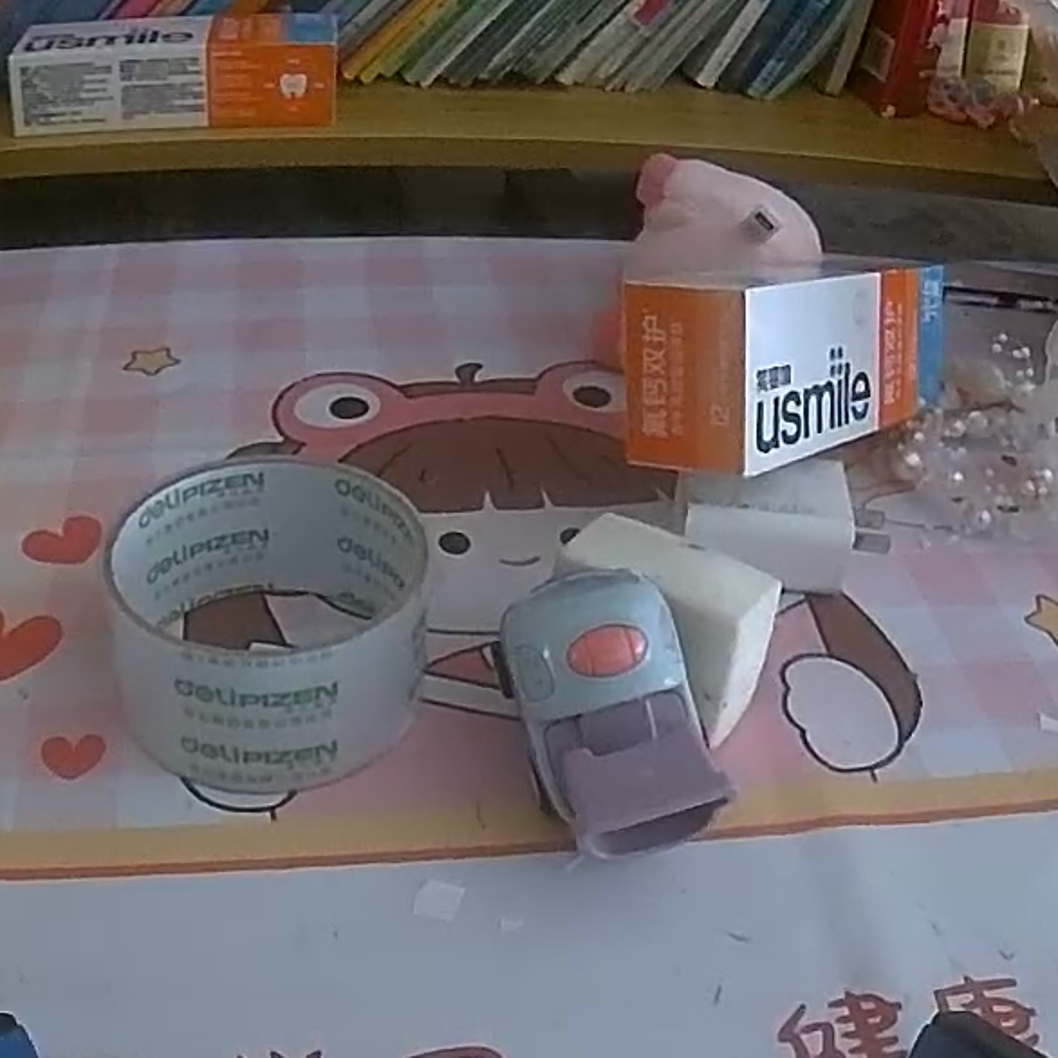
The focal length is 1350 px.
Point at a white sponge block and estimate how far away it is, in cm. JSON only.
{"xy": [692, 603], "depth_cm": 32.9}
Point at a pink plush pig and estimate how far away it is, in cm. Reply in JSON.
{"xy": [721, 208], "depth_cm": 43.6}
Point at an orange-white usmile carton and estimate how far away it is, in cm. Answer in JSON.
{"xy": [784, 369], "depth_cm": 36.8}
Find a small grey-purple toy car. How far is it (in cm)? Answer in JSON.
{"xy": [618, 721], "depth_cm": 29.9}
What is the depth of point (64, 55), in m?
0.525
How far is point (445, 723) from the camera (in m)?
0.353
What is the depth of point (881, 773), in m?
0.349
